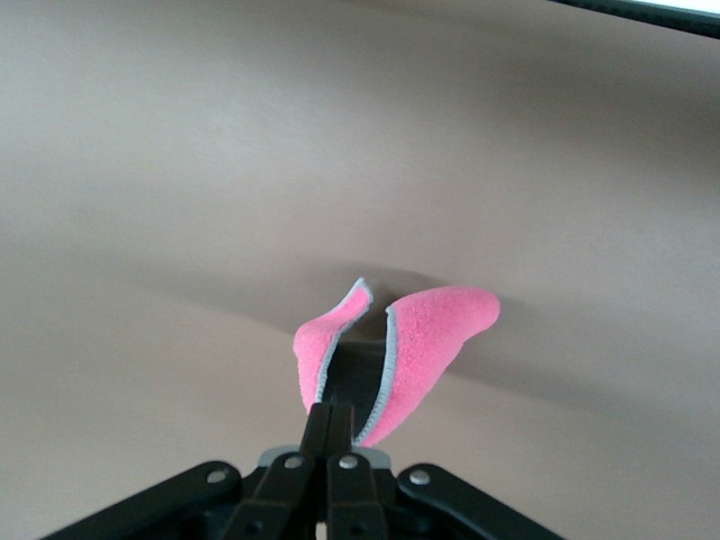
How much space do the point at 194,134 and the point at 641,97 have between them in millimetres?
432

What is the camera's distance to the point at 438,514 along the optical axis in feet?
0.322

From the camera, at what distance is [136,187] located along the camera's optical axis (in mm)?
467

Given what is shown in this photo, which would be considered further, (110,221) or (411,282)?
(110,221)

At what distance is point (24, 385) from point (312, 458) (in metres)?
0.565

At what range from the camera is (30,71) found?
467mm

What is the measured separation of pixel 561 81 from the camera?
0.396m

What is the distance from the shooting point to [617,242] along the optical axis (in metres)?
0.408

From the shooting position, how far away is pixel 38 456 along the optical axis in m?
0.529

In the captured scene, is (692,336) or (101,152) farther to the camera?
(101,152)

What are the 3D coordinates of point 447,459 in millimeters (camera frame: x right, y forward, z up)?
(88, 455, -197)

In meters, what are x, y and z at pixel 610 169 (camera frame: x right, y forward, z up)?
(0.229, 0.400, 0.095)

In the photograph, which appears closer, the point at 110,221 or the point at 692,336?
the point at 692,336

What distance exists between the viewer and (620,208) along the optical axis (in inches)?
15.89

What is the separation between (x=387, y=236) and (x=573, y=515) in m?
0.346

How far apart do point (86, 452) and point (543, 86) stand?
64.6 centimetres

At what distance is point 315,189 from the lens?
0.440 m

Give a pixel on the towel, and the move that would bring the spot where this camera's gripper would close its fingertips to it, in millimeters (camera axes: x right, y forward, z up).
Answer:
(422,343), offset (53, 148, 8)
